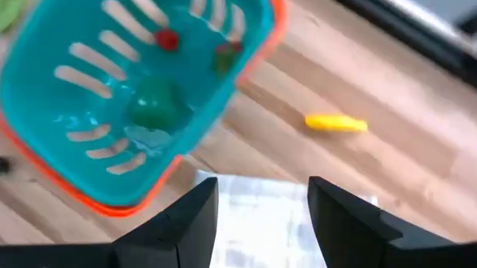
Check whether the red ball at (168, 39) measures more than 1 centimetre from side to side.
yes
